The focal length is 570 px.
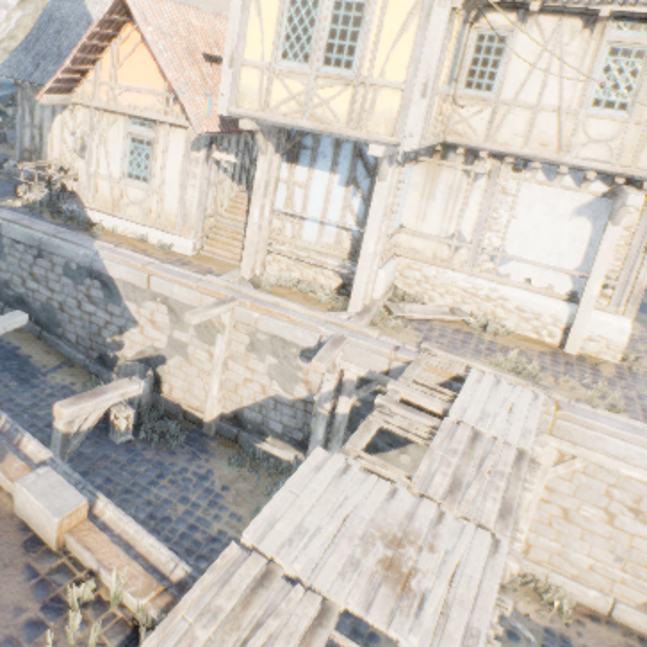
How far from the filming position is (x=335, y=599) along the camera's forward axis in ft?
19.8

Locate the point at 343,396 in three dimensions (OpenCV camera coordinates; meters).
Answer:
(0.31, 1.40, 12.18)

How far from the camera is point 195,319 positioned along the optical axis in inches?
442

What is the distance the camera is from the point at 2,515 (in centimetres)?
610

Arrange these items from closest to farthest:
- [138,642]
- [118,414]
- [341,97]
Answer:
[138,642] → [118,414] → [341,97]

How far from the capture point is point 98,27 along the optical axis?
1227 centimetres

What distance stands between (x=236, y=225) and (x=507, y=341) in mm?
7290

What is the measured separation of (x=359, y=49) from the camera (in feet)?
32.3

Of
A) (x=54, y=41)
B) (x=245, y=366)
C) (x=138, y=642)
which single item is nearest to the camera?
(x=138, y=642)

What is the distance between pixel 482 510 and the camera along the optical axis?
7.79 metres

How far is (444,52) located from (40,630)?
389 inches

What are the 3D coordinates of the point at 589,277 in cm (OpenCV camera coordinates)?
(550, -111, 1310)

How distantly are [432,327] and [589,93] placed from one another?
5.73 metres

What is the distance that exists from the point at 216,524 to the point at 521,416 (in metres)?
5.79

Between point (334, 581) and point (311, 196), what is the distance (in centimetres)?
904

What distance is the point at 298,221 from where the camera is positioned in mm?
13613

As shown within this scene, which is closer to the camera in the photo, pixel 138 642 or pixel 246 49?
pixel 138 642

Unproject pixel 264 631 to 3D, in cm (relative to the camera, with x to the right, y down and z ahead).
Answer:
(-58, 266, 548)

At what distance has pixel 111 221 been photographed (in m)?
15.1

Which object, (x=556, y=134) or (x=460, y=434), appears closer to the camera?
(x=460, y=434)

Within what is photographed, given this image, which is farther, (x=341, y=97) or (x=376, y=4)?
(x=341, y=97)

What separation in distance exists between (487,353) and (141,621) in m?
9.13

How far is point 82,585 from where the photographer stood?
5.46m
